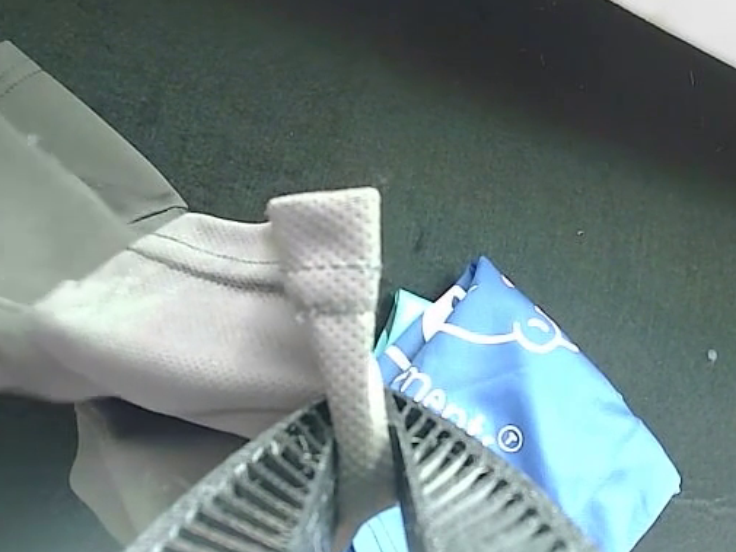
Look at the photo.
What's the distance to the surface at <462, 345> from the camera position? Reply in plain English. Relative to the camera, the surface at <462, 345> sits at a depth of 33.3 centimeters.
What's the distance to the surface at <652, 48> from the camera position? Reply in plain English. Relative to the camera, the surface at <652, 48> sits at a depth of 46.3 centimeters.
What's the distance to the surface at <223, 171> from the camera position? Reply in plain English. Relative to the camera, the surface at <223, 171> sits at a depth of 34.6 centimeters.
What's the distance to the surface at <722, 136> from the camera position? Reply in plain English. Relative to the camera, the surface at <722, 136> sits at a depth of 47.1 centimeters.
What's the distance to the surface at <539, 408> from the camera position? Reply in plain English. Relative to the camera, the surface at <539, 408> sits at a depth of 32.9 centimeters.
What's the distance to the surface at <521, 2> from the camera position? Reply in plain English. Relative to the camera, the surface at <521, 2> sits at a depth of 43.2 centimeters.
